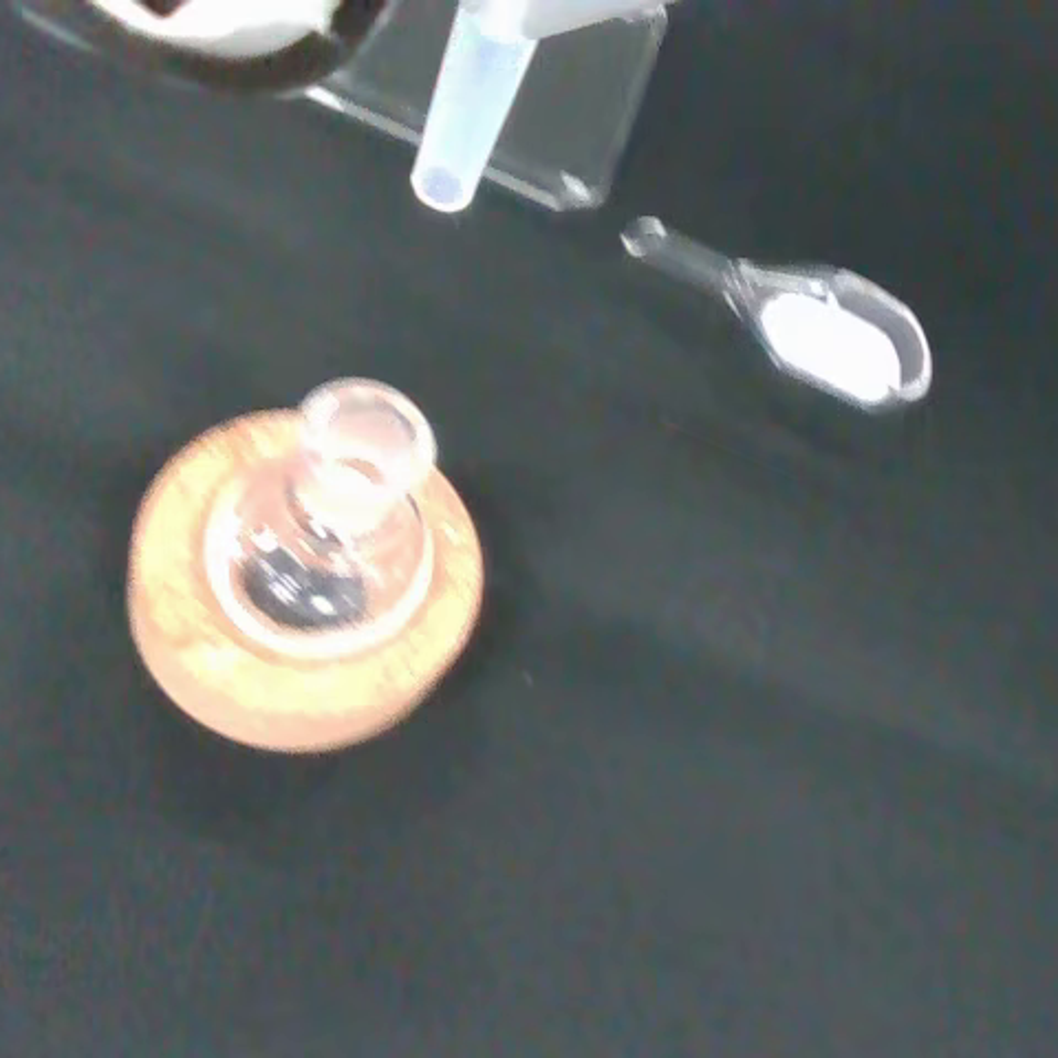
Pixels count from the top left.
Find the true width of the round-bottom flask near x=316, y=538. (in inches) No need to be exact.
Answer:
I'd put it at 2 inches.
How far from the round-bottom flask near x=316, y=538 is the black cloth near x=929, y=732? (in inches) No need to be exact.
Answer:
8 inches or so.
